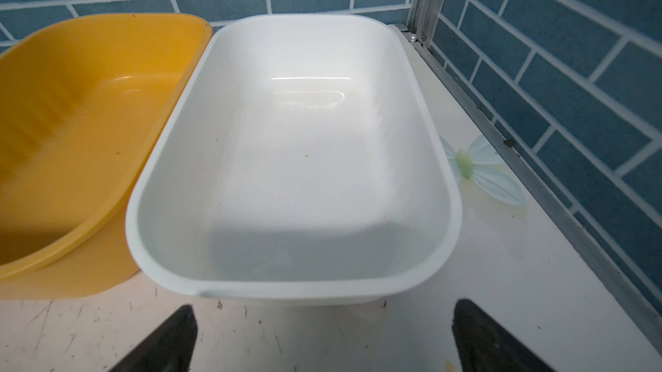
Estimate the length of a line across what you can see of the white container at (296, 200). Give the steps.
Real size ~ 16.6 cm
Edge pixels: (148, 159), (446, 159)
Size in the image = 446 - 148 = 298 px
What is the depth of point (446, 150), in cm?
24.2
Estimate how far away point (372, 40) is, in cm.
26.5
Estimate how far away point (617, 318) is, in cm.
15.9
